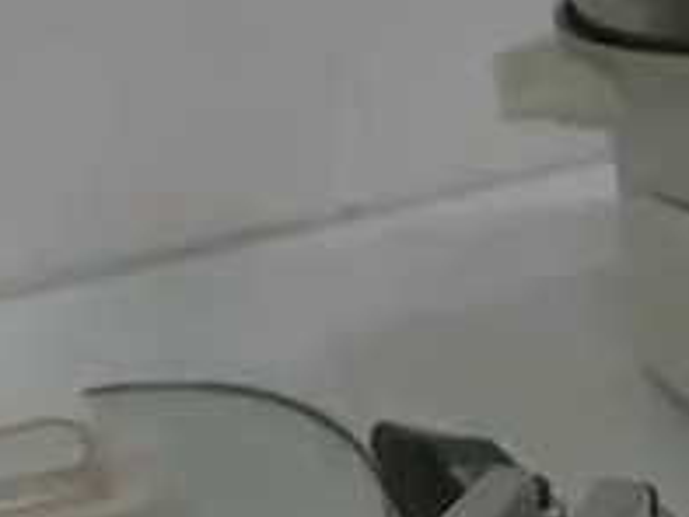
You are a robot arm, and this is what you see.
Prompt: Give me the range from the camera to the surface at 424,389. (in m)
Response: Depth: 0.527 metres.

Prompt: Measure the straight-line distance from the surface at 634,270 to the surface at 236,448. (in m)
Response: Roughly 0.175 metres in a straight line.

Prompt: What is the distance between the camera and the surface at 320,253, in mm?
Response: Around 696 millimetres.

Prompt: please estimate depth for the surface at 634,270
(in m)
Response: Somewhere near 0.465 metres.

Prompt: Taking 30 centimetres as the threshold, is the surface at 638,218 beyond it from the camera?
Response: Yes.

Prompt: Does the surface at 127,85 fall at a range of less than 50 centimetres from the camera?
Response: No.

